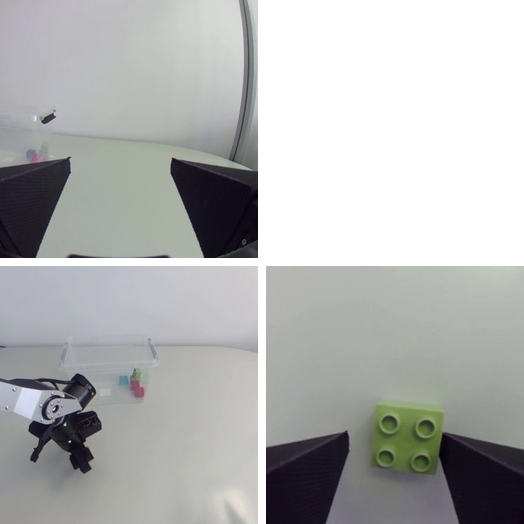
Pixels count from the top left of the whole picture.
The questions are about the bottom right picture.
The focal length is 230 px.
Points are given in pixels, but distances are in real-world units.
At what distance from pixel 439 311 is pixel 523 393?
64mm

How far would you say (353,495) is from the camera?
5.02 inches

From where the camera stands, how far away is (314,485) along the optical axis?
7.0cm

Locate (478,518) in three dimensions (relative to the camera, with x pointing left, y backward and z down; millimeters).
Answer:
(-28, -64, 42)

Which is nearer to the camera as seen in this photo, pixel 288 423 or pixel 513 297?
pixel 513 297

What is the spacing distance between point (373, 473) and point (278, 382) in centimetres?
8.0

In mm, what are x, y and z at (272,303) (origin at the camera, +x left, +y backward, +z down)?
(82, -125, -60)

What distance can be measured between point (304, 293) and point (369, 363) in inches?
2.48

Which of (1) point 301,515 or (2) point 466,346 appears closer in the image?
(1) point 301,515

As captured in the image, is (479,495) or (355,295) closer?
(479,495)

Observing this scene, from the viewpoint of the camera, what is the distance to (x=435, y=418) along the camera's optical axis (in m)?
0.100

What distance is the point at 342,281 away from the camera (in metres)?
0.118

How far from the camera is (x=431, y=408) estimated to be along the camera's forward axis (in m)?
0.105

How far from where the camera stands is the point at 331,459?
8.6cm

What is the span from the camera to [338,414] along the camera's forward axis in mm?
124

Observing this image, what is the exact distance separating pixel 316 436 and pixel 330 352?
0.050 metres

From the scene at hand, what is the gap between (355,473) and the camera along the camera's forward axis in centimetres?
12.6
